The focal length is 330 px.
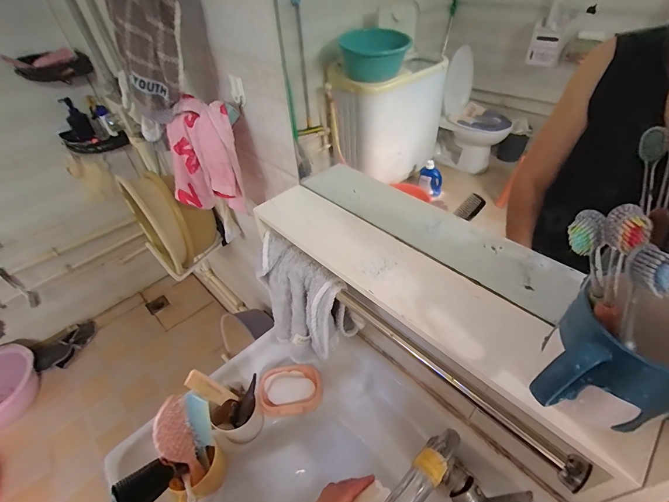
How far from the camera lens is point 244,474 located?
1.982 ft

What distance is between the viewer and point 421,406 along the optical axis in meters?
0.604

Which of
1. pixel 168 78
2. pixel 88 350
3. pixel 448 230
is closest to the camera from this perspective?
pixel 448 230

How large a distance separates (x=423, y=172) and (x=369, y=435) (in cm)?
207.8

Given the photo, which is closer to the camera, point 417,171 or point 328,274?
point 328,274

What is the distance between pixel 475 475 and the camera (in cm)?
53.4

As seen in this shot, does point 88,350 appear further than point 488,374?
Yes

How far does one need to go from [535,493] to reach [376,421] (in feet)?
0.868

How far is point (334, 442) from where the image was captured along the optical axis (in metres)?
0.638

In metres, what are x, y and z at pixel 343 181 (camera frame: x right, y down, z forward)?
(0.013, -0.101, 0.471)

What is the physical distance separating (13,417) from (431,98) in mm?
2824

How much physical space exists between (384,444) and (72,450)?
1.318 meters

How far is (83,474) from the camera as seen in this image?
118.7 centimetres

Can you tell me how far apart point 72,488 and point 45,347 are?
2.519 ft

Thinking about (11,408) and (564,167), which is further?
(11,408)

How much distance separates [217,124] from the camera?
54.3 cm

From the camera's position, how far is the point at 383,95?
2.063 meters

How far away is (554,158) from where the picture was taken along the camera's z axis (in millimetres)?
679

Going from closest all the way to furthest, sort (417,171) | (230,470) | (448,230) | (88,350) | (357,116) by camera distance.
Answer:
1. (448,230)
2. (230,470)
3. (88,350)
4. (357,116)
5. (417,171)

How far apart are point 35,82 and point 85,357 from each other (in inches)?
49.30

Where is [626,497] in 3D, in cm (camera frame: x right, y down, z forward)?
(22.2, 18.7, 24.8)

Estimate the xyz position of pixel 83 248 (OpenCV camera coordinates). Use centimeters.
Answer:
(-121.5, -1.0, 158.2)

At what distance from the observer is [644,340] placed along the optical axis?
0.234 metres
